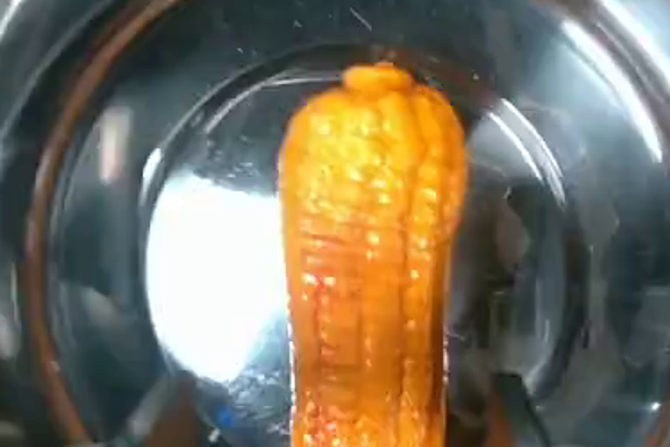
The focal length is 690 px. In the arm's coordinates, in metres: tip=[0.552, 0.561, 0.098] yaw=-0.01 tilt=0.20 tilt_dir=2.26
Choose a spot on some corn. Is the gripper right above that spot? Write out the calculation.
Corn: at (370, 310)
Going straight down, the gripper lands at: (343, 393)
Offset right in the image ~ 0.007 m
Offset up in the image ~ 0.020 m
Image right, in the arm's axes = (cos(yaw), sin(yaw)) = (cos(-0.01), sin(-0.01)) = (1.000, -0.010)
Image up, in the arm's axes = (-sin(yaw), cos(yaw)) = (0.010, 1.000)
Move = offset right * image right + offset up * image up = 0.007 * (1.000, -0.010) + 0.020 * (0.010, 1.000) = (0.007, 0.020) m
Target = tip + move = (0.552, 0.561) + (0.007, 0.020) = (0.559, 0.581) m
Length of the move = sqrt(0.007**2 + 0.020**2) = 0.021 m
Lined up (within 0.02 m)? 0.021 >= 0.02, so no
